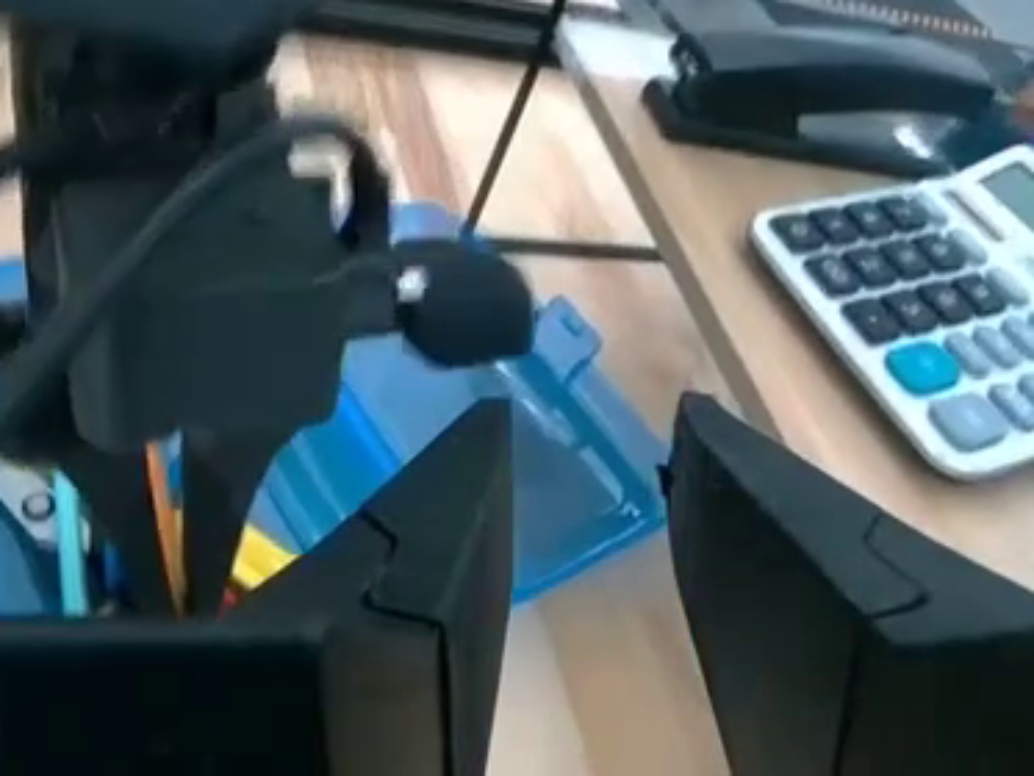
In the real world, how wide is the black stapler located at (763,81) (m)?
around 0.057 m
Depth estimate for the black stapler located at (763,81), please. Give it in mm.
around 373 mm
